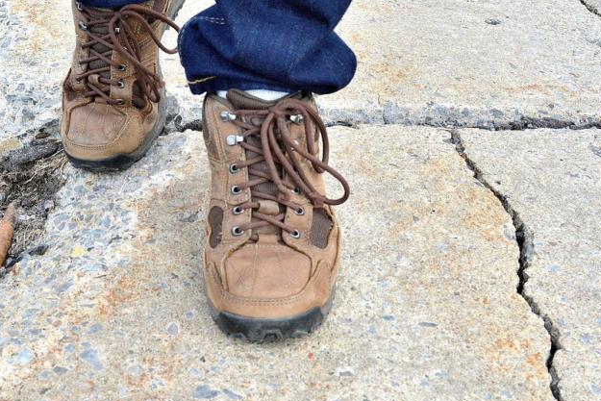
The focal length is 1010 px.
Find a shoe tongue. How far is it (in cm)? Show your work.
Position in the image: (261, 168)
Opposite edges: (251, 95), (274, 241)
Apparent size = √((274 - 251)² + (241 - 95)²) = 148 px
True size ≈ 12.2 cm
Depth = focal length · true size / apparent size = 1010 · 12.2 / 148 = 83.3 cm
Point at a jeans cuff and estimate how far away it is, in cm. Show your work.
Position in the image: (237, 85)
Opposite edges: (187, 84), (330, 92)
Apparent size = √((330 - 187)² + (92 - 84)²) = 143 px
True size ≈ 12.0 cm
Depth = focal length · true size / apparent size = 1010 · 12.0 / 143 = 84.8 cm
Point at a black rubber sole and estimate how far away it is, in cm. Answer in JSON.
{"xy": [163, 106], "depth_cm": 103.3}
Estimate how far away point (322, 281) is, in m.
0.804
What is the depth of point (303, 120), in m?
0.834
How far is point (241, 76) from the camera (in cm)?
81.8
